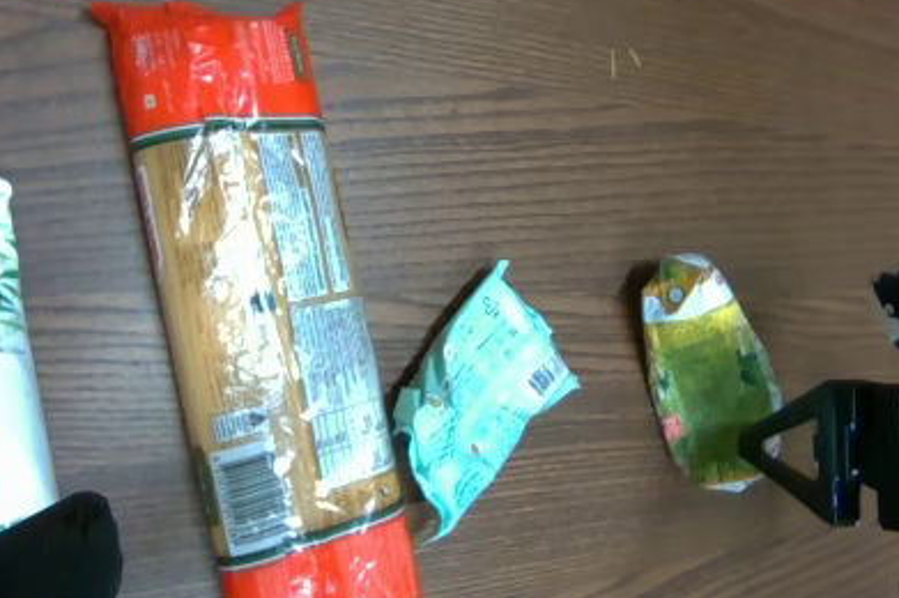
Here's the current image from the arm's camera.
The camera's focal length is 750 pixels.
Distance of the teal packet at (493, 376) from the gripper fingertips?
281 millimetres.
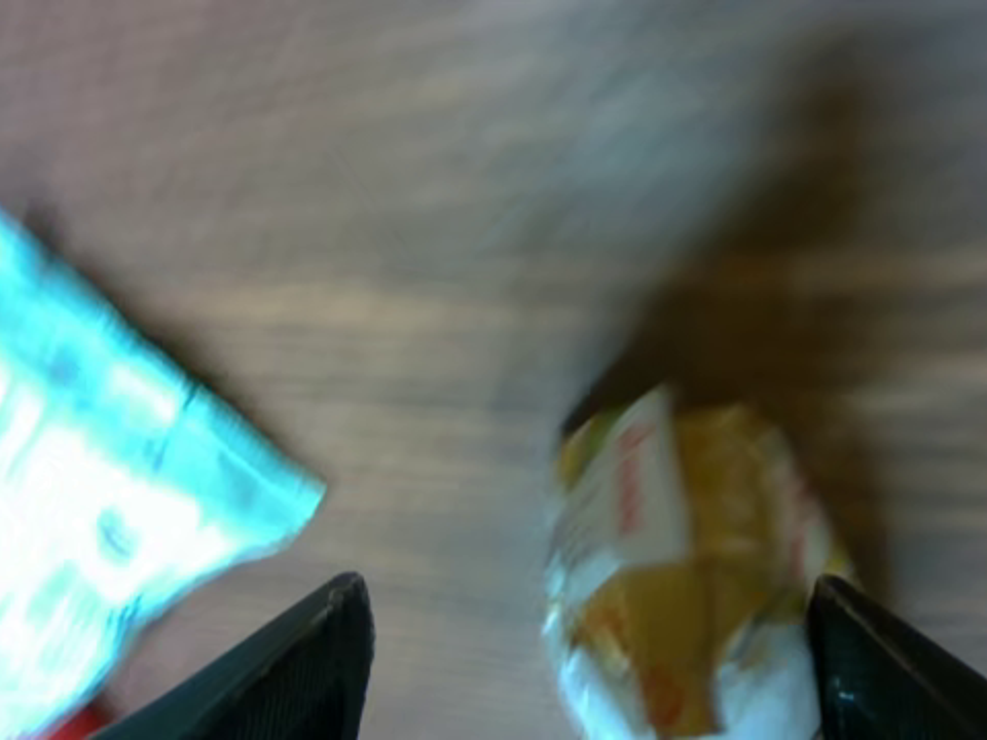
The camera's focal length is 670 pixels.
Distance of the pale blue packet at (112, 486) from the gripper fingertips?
109 millimetres.
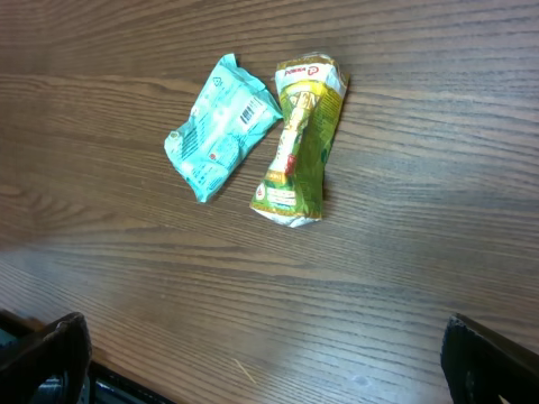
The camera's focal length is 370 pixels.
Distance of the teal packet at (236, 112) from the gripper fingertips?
270 millimetres.
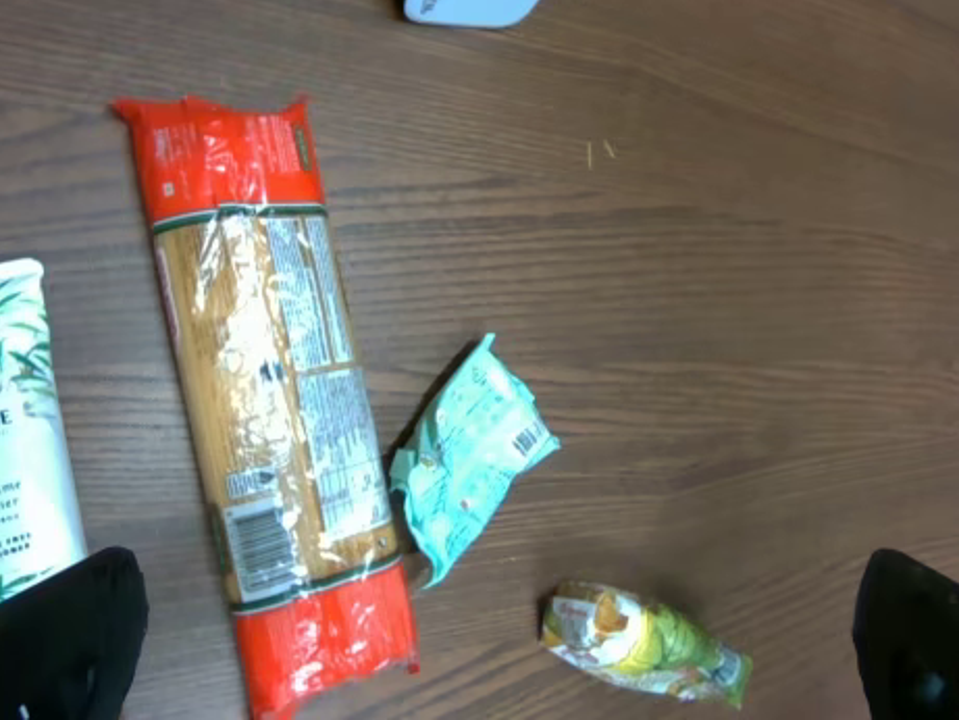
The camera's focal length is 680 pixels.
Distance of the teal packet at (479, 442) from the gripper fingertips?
280 millimetres.
